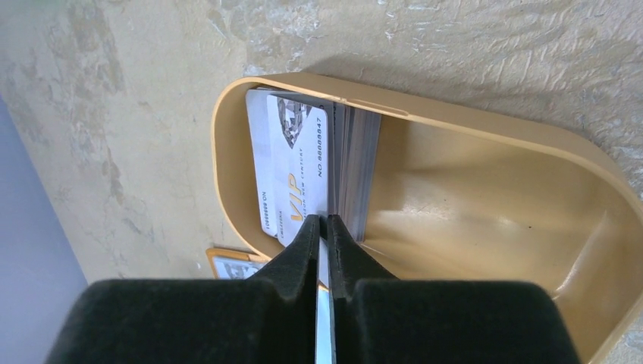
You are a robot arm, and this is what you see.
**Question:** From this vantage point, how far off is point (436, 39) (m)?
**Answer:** About 0.142 m.

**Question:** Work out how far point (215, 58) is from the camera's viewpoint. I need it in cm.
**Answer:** About 21.9 cm.

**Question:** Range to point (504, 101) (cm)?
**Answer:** About 13.6 cm.

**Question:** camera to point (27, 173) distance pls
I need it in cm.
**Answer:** About 57.1 cm.

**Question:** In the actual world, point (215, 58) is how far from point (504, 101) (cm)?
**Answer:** About 17.8 cm.

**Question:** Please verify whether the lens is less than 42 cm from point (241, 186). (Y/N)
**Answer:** Y.

